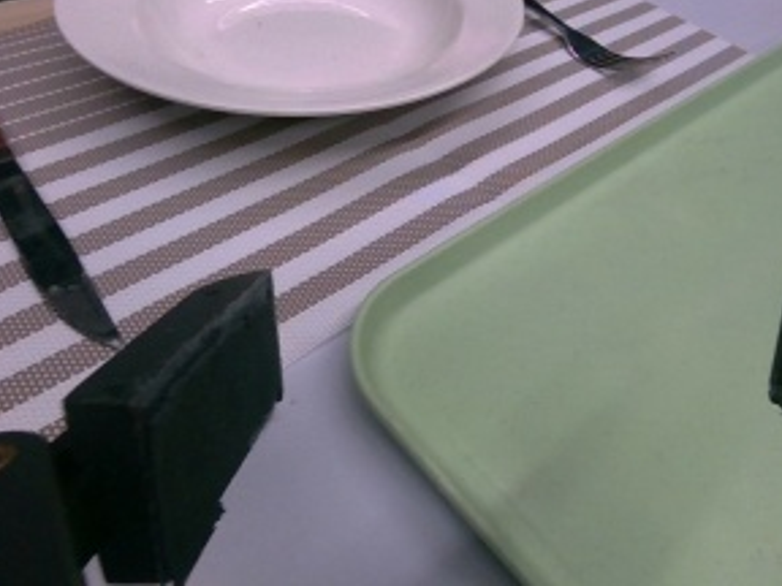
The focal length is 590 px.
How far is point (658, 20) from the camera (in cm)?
37.4
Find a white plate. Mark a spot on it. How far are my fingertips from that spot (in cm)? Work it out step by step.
Where the fingertips would meet: at (528, 294), depth: about 11.2 cm
White plate: at (272, 23), depth: about 30.6 cm
Forward = object depth - fingertip depth = 30.6 - 11.2 = 19.4 cm
Right of the fingertips: about -11.5 cm
Down from the fingertips: about -13.0 cm
Straight-line distance = sqrt(forward^2 + right^2 + down^2) = sqrt(19.4^2 + (-11.5)^2 + (-13.0)^2) = 26.0 cm
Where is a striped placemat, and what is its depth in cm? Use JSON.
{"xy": [196, 196], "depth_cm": 22.8}
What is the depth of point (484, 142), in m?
0.270
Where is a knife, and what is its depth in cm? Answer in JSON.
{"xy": [50, 256], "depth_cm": 20.0}
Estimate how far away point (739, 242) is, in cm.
23.8
